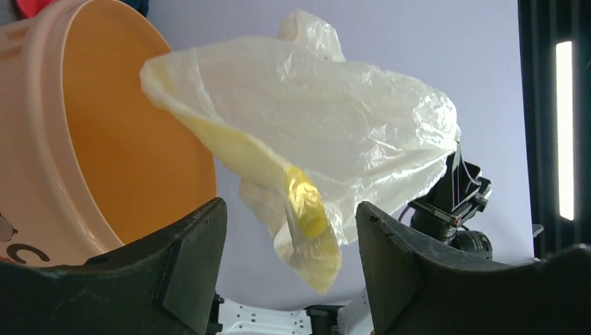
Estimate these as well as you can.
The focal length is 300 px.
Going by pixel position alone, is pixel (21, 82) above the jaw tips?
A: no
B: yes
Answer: B
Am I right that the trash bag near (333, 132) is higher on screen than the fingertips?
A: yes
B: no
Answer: A
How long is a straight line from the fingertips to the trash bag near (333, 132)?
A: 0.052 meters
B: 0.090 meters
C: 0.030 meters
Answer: B
